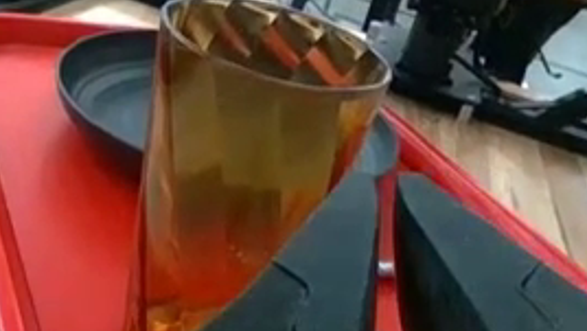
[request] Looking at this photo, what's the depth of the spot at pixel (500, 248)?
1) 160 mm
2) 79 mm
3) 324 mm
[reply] 2
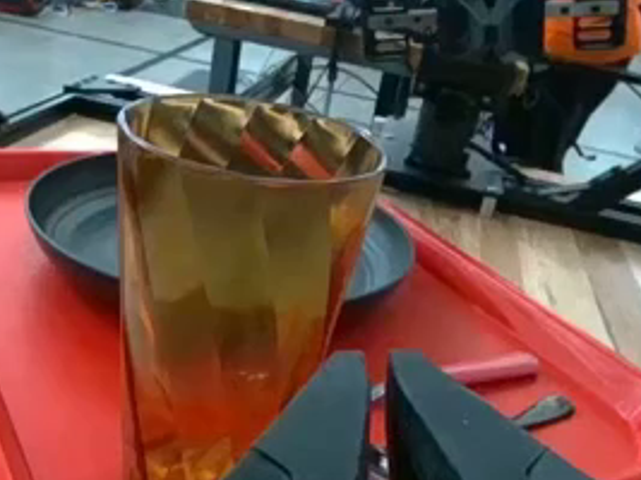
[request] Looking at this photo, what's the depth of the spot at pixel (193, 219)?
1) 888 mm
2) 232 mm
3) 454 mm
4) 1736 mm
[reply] 2
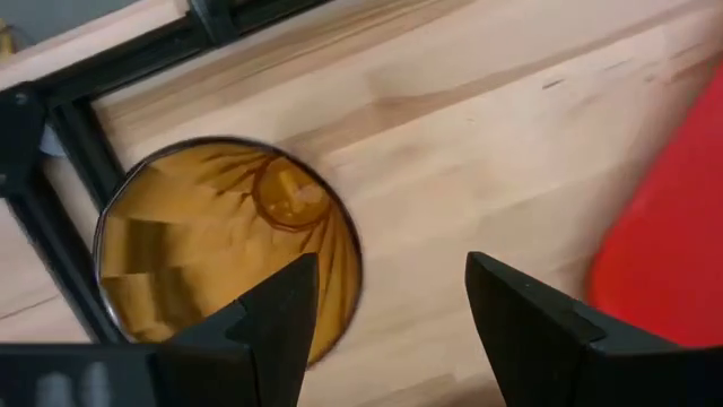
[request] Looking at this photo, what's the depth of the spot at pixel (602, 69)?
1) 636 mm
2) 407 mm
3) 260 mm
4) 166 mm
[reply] 3
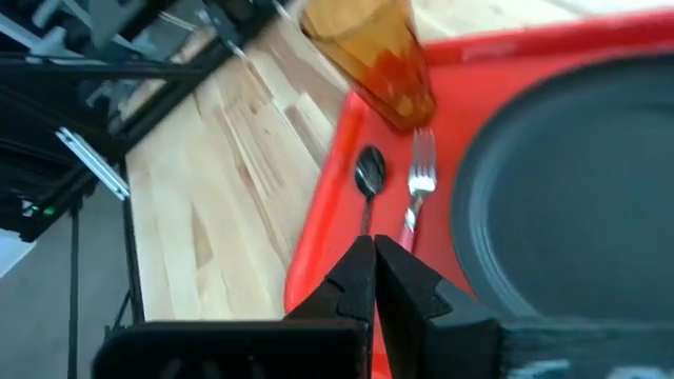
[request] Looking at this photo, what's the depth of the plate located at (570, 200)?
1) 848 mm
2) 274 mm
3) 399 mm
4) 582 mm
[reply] 2
